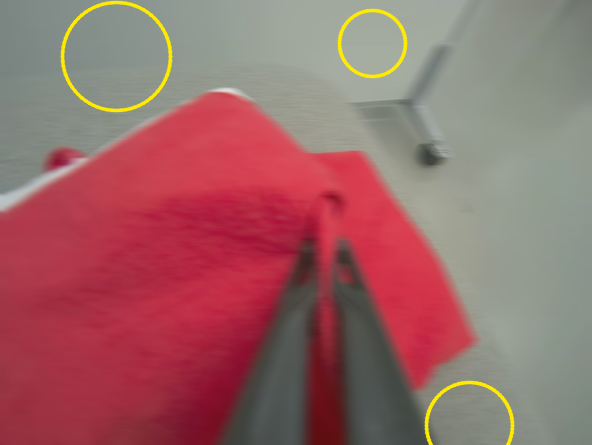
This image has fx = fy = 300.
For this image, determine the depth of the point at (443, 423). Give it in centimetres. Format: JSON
{"answer_cm": 18.2}
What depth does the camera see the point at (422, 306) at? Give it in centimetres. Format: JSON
{"answer_cm": 19.5}
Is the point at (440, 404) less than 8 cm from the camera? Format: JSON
{"answer": false}
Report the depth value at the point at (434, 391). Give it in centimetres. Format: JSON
{"answer_cm": 19.1}
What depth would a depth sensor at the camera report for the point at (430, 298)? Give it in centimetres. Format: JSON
{"answer_cm": 20.0}
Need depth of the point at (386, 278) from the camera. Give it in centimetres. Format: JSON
{"answer_cm": 19.6}
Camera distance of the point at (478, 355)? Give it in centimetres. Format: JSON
{"answer_cm": 21.2}
